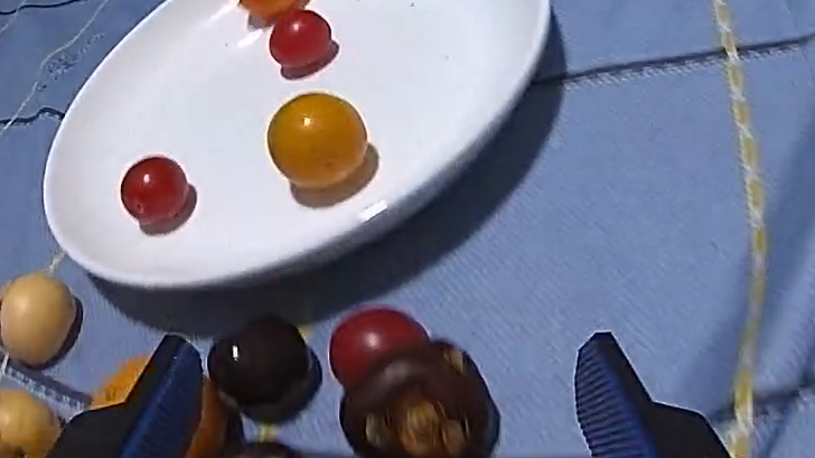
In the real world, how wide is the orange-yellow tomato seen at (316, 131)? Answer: 0.035 metres.
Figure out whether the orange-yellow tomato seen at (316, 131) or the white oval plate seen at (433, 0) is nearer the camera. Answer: The orange-yellow tomato.
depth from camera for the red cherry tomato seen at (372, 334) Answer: 0.200 metres.
